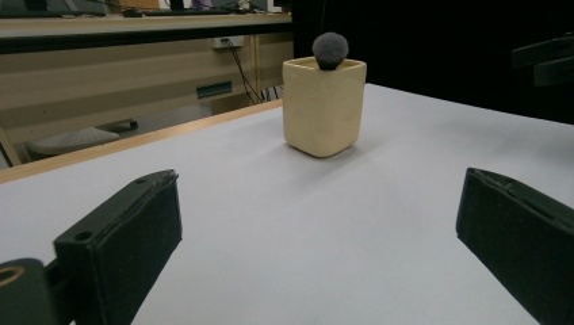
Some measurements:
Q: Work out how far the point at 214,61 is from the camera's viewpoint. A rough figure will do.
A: 1529 millimeters.
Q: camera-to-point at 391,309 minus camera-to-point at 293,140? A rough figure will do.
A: -197 millimeters.
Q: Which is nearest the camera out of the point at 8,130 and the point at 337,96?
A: The point at 337,96.
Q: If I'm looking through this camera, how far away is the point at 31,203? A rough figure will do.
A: 290 millimeters.
